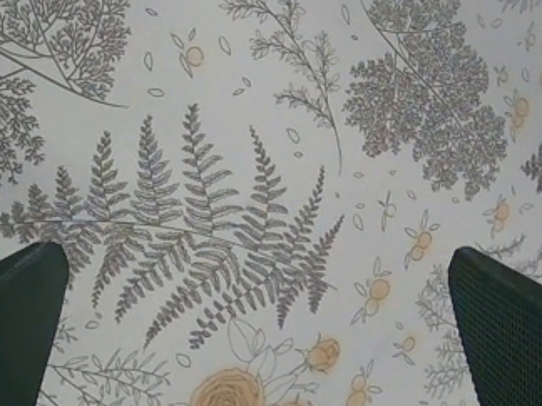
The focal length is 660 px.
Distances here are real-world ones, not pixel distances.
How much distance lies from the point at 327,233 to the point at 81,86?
134 millimetres

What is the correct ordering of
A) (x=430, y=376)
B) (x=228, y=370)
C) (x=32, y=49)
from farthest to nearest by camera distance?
(x=430, y=376) → (x=228, y=370) → (x=32, y=49)

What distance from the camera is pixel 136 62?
0.244 m

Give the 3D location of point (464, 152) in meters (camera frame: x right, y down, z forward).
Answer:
(0.102, -0.027, 0.349)

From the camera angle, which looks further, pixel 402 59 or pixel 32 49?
pixel 402 59

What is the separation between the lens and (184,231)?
271mm

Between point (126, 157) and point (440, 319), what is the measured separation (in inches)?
8.16

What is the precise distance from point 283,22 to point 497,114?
147 mm

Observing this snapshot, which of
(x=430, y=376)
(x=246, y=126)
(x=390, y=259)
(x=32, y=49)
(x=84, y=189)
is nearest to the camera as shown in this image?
(x=32, y=49)

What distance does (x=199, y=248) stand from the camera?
276 mm

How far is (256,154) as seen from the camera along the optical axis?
0.281 metres

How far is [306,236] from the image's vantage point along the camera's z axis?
1.001 feet

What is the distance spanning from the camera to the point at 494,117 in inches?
14.00

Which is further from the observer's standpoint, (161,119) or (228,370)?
(228,370)

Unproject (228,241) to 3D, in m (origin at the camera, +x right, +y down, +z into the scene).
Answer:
(-0.018, 0.016, 0.283)

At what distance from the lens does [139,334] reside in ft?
0.887

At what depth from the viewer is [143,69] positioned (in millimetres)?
246

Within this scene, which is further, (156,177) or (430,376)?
(430,376)

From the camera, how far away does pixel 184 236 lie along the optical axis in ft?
0.891

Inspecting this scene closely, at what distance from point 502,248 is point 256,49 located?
201mm

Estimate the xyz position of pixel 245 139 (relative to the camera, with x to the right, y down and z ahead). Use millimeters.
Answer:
(-11, -27, 276)

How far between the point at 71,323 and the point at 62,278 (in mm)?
104

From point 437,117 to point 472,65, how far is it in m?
0.035
